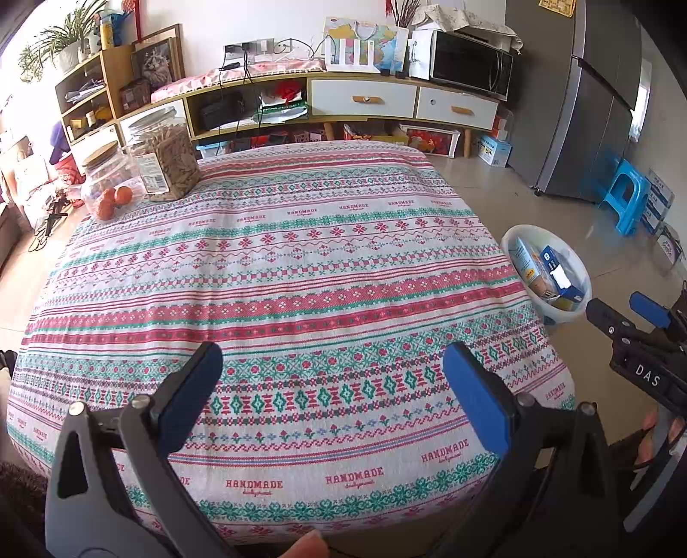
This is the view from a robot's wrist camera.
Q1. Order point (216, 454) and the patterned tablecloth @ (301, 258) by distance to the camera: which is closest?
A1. The closer one is point (216, 454).

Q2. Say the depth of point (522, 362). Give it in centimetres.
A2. 19.4 cm from the camera.

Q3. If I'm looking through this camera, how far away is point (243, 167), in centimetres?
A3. Maybe 43.1 cm.

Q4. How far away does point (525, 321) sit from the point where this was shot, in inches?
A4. The camera is 9.2 in from point (525, 321).

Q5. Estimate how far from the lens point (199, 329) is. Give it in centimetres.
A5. Roughly 22.4 cm from the viewpoint.

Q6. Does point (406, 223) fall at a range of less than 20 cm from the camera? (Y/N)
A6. N

